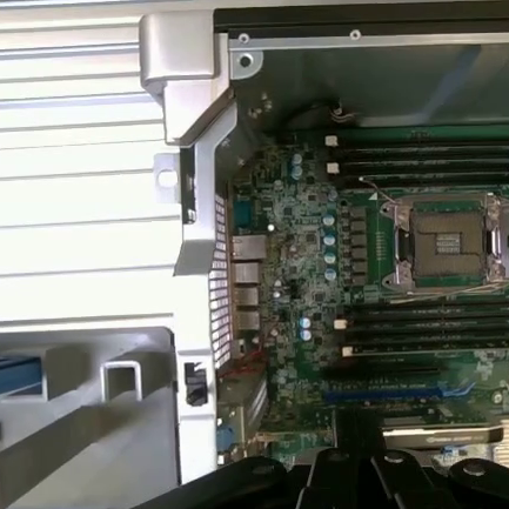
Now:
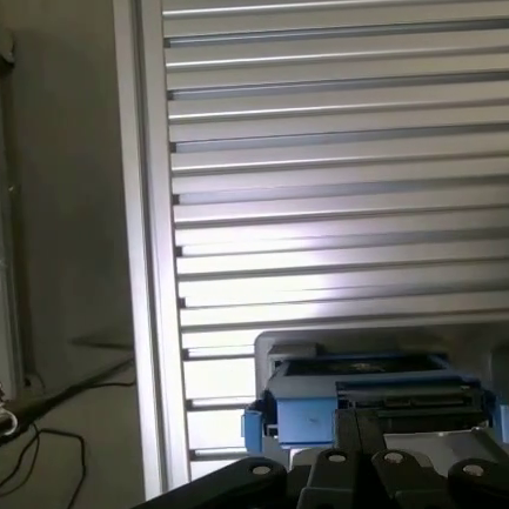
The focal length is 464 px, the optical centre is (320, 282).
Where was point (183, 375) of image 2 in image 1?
out of view
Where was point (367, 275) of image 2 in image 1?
[10, 284]
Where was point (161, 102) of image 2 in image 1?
out of view
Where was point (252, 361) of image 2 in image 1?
out of view
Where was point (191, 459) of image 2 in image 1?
out of view
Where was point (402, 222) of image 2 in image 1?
[41, 235]
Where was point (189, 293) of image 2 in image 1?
out of view
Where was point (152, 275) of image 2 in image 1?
out of view
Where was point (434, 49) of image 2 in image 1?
[70, 74]
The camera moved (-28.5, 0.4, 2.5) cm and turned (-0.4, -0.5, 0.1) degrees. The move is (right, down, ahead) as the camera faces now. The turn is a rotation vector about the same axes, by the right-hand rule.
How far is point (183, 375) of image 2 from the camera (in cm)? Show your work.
Same point in image 1: out of view, so can't triangulate
Depth ≈ 35.7 cm
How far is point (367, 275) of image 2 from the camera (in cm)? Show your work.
Same point in image 1: (10, 284)
Lens distortion: small
With the camera's turn undone = (10, 284) rotated by (0.4, 0.5, -0.1) degrees = (16, 281)
Disparity in x = 16 − 367 = -351 px
Pixels from centre = 16 − 320 = -304 px
Depth = (focal length × move right − pixels from centre × move ahead) ÷ disparity = (464 × (-28.5) − (-304) × 2.5) ÷ (-351) = (-13224 − (-760)) ÷ (-351) = -12464 ÷ (-351) = 35.5 cm
